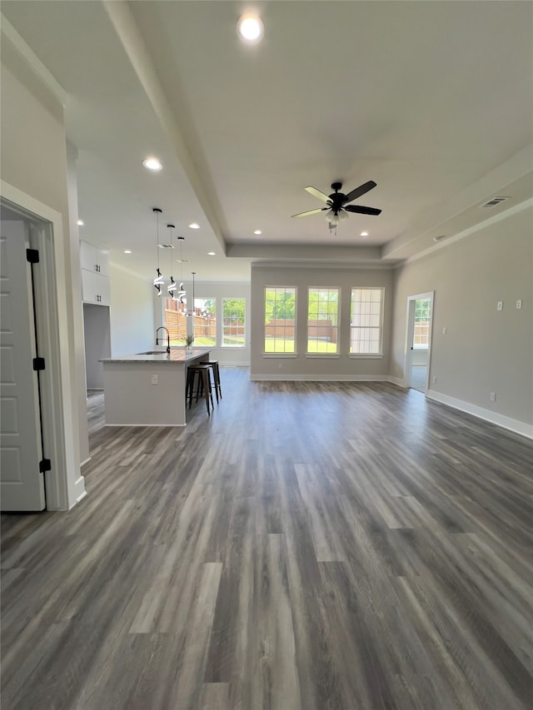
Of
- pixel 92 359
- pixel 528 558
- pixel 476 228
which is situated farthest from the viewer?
pixel 92 359

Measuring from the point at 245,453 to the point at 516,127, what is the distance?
408 cm

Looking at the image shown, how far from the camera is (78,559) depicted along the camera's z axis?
168 cm

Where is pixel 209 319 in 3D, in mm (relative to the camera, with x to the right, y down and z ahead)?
(-1998, -1255, 10211)

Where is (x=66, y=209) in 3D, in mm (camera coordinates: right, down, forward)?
(-1451, -1056, 2111)

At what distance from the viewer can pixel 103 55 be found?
1.72 metres

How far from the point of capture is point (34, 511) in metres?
2.09

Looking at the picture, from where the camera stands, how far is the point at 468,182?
376 centimetres

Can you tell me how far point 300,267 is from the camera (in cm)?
745

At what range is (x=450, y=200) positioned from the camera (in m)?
4.21

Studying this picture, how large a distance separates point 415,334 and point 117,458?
22.9ft

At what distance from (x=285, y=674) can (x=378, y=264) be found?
7742 mm

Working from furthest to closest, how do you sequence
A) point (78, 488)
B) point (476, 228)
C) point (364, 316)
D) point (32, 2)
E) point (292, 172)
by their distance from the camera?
point (364, 316) → point (476, 228) → point (292, 172) → point (78, 488) → point (32, 2)

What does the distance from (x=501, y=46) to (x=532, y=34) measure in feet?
0.50

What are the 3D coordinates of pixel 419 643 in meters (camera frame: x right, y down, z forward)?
(0.65, 1.24, 1.25)

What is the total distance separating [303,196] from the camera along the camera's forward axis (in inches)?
164

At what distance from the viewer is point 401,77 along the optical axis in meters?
2.15

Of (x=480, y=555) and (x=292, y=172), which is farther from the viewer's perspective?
(x=292, y=172)

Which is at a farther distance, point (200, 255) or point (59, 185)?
point (200, 255)

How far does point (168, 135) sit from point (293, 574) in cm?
330

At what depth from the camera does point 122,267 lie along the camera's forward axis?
7504 millimetres

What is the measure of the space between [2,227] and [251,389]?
5.12 metres

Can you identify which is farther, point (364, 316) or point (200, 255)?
point (364, 316)
